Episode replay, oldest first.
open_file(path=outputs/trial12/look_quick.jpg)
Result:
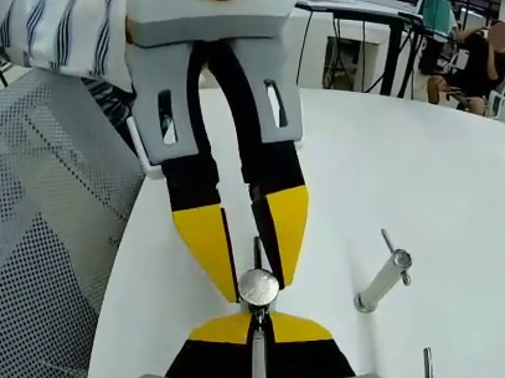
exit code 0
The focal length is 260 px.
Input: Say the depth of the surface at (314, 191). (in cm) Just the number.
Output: 25.3
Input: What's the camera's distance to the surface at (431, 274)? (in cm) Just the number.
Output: 17.9
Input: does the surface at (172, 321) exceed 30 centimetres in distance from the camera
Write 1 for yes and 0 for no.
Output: 0
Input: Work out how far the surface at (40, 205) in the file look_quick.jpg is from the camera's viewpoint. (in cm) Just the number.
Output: 16.6
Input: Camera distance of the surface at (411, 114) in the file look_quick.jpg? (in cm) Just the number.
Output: 39.5
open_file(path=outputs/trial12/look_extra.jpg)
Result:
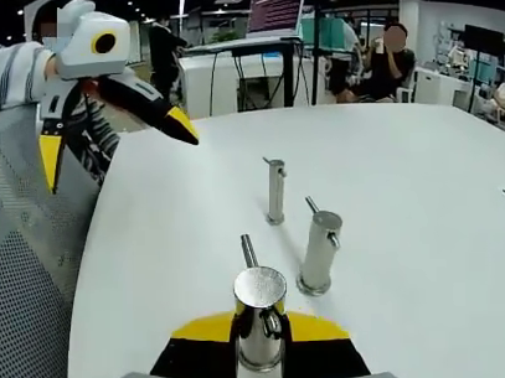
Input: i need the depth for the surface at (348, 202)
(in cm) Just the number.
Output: 27.9
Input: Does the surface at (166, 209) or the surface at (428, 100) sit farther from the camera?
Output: surface at (428, 100)
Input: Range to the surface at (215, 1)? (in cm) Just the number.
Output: 440.6
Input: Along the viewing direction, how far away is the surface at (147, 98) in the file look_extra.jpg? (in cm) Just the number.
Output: 25.1
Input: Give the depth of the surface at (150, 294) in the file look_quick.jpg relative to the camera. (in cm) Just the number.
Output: 17.4
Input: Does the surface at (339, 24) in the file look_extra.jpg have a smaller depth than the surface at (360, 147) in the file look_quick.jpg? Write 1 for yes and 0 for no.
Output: 0
